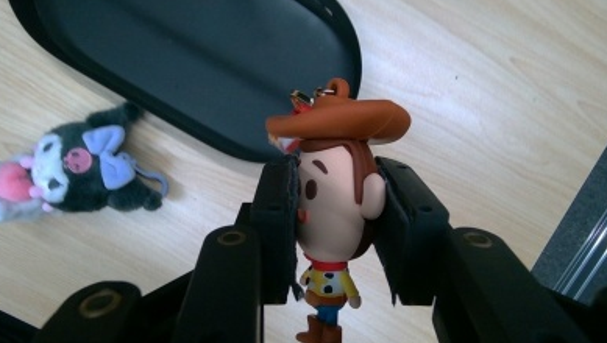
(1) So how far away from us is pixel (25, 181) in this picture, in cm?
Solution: 25.5 cm
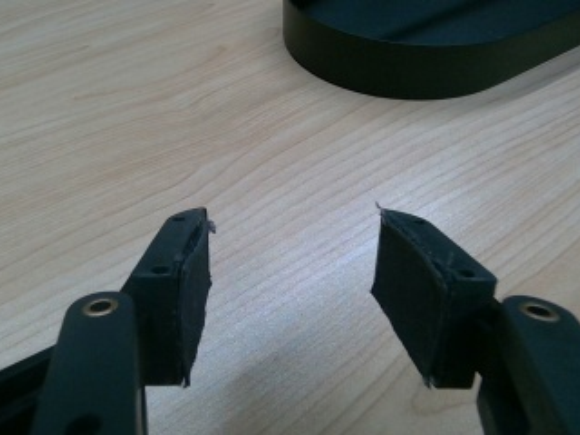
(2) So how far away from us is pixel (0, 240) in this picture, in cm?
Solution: 15.6 cm
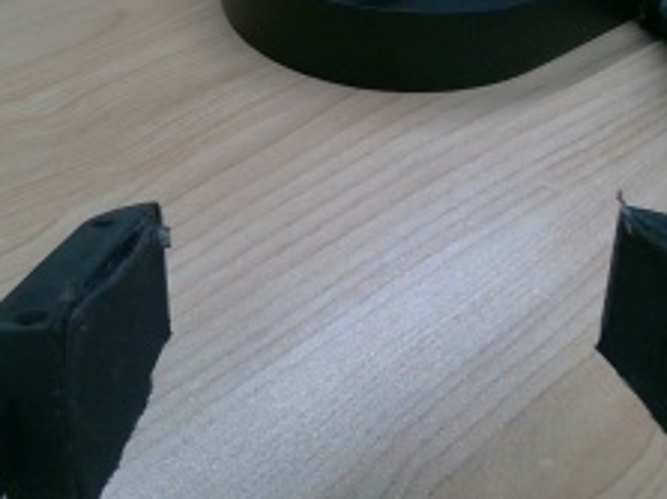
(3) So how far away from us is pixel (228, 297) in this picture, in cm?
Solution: 16.6 cm
